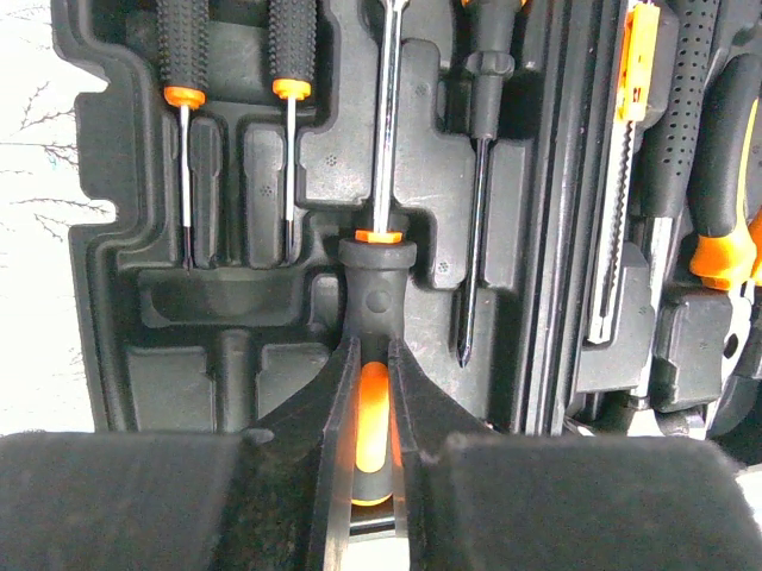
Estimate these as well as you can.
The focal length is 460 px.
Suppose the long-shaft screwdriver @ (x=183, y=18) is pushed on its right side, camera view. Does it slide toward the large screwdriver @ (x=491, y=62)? No
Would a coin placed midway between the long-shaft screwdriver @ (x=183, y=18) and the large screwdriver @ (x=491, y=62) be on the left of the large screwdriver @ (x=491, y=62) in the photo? Yes
